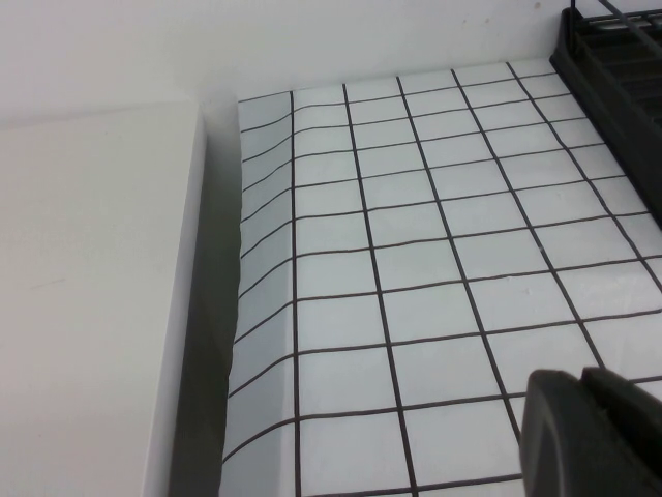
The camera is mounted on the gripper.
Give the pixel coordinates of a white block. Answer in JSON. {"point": [93, 300]}
